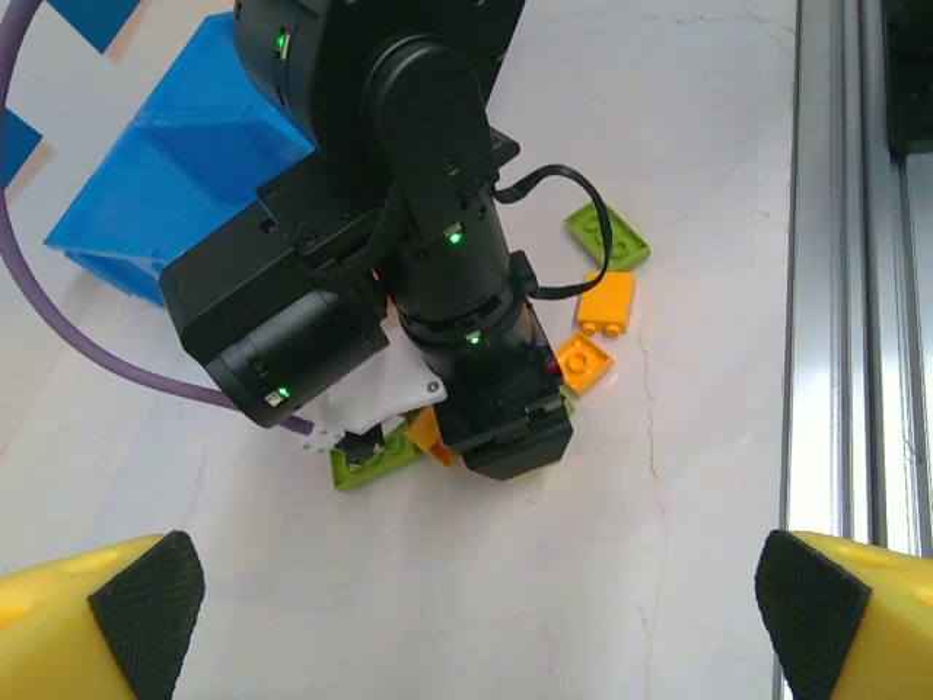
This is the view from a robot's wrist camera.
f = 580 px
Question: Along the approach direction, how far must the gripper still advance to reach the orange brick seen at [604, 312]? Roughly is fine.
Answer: ~28 centimetres

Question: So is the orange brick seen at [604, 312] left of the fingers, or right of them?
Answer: Right

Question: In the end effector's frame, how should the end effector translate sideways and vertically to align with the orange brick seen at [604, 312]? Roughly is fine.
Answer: Right by 9 centimetres, down by 7 centimetres

